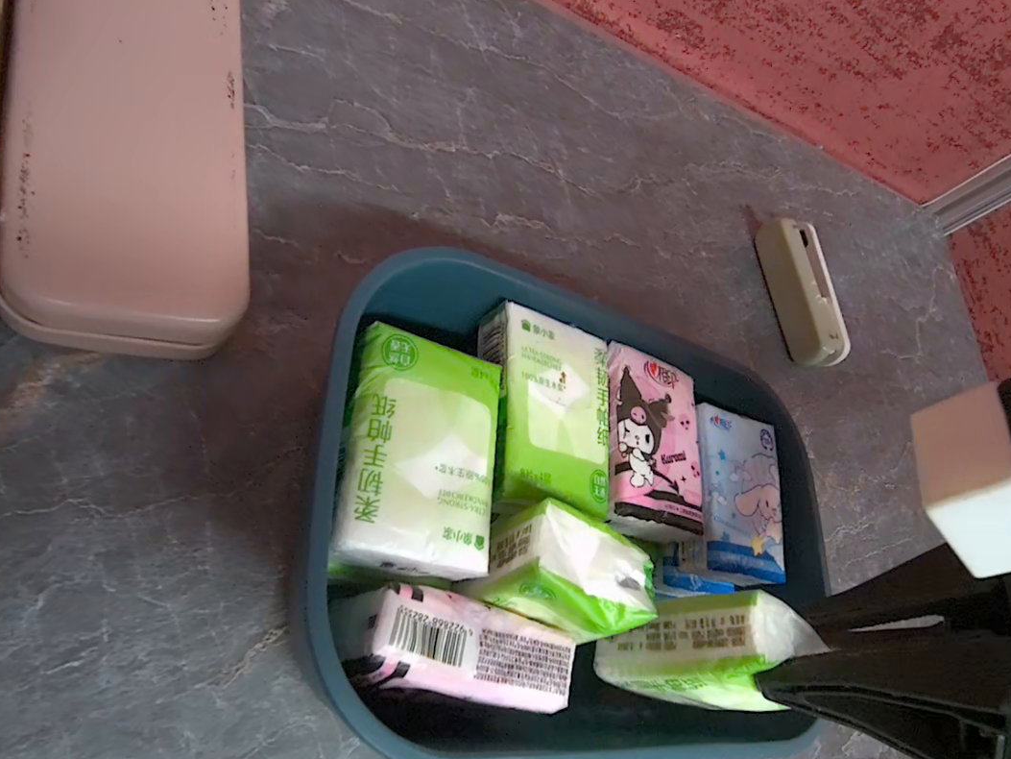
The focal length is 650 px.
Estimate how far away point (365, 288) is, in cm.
21.0
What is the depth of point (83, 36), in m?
0.22
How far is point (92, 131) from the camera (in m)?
0.21
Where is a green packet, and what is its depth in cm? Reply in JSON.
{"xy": [689, 658], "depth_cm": 22.4}
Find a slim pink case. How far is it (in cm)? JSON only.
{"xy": [123, 109], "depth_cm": 21.7}
